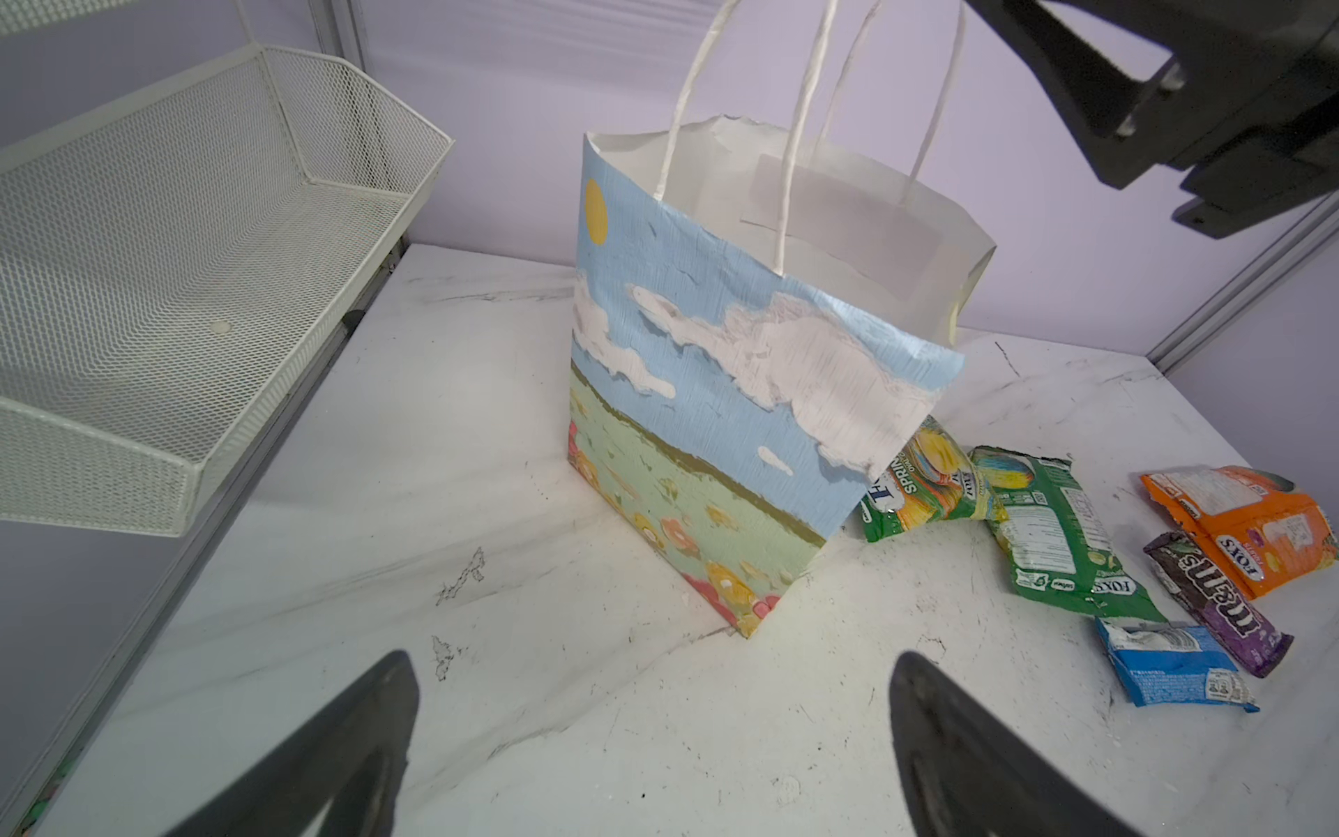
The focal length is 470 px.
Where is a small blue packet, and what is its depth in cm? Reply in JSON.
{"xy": [1174, 667], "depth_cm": 38.0}
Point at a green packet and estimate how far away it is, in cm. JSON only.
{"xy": [1048, 530], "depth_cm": 43.5}
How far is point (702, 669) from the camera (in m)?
0.34
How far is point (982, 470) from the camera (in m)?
0.48
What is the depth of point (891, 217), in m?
0.30
